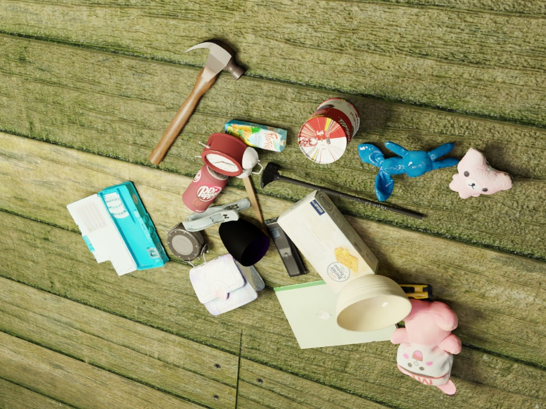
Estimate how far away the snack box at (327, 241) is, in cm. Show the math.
Edges: (296, 202), (356, 277)
Actual size parallel to the image plane ≈ 20.1 cm
Size in pixels = √((356 − 296)² + (277 − 202)²) = 96 px
Focal length ≈ 520 px
Distance = focal length × actual size / size in pixels = 520 × 20.1 / 96 = 108.9 cm
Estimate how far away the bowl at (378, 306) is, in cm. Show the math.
Edges: (335, 305), (412, 305)
Actual size parallel to the image plane ≈ 15.3 cm
Size in pixels = 412 − 335 = 77 px
Distance = focal length × actual size / size in pixels = 520 × 15.3 / 77 = 103.3 cm
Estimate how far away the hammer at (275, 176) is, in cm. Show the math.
Edges: (260, 183), (423, 215)
Actual size parallel to the image plane ≈ 32.7 cm
Size in pixels = √((423 − 260)² + (215 − 183)²) = 166 px
Distance = focal length × actual size / size in pixels = 520 × 32.7 / 166 = 102.4 cm
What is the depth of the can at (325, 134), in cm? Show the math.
Edges: (347, 100), (309, 159)
Actual size parallel to the image plane ≈ 12.7 cm
Size in pixels = √((347 − 309)² + (159 − 100)²) = 70 px
Distance = focal length × actual size / size in pixels = 520 × 12.7 / 70 = 94.3 cm
